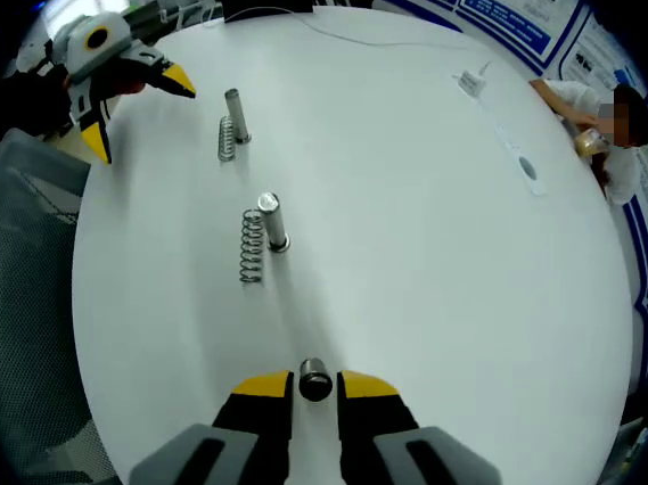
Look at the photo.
Order the surface at column 421, row 411 and the surface at column 499, row 263 by distance to the camera: which is closest? surface at column 421, row 411
Tell me which of the surface at column 226, row 89 and the surface at column 129, row 213 is more distant from the lens. surface at column 226, row 89
Compute the depth of the surface at column 305, row 208 in camera coordinates. I need it in meters. Round it. Just the number. 0.19
